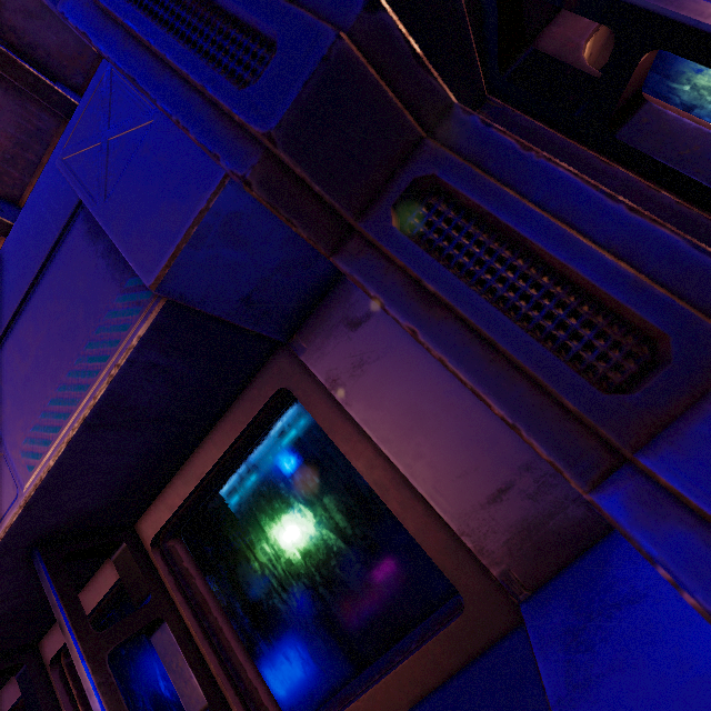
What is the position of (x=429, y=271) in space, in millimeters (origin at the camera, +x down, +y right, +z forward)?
(-163, 143, 689)

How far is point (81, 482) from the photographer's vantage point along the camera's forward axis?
60.6 inches

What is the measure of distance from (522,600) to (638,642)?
37 cm

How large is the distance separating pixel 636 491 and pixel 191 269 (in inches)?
45.5

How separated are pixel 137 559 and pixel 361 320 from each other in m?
1.71

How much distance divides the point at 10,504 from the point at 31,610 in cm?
95

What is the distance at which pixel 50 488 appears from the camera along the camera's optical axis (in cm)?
147

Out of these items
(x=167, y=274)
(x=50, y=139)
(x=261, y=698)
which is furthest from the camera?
(x=50, y=139)

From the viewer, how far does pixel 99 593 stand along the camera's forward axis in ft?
6.58

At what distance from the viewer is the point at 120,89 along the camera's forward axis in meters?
1.17

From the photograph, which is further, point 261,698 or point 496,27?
point 261,698

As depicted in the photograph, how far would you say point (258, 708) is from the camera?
1652 millimetres

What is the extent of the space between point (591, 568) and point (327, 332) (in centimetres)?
111

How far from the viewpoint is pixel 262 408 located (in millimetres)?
1682

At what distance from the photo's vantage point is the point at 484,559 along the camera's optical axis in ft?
3.74

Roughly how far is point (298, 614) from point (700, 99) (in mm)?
2797

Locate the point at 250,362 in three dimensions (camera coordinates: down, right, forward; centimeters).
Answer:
(3, -48, 162)

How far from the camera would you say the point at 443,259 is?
746mm

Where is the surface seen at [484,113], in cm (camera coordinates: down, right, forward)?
(-84, 45, 123)

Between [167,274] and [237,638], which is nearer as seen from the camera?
[167,274]

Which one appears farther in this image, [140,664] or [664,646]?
[140,664]

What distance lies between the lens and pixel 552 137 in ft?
3.74

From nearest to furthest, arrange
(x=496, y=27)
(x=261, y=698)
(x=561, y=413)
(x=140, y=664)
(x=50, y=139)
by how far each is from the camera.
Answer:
(x=561, y=413) → (x=496, y=27) → (x=261, y=698) → (x=50, y=139) → (x=140, y=664)
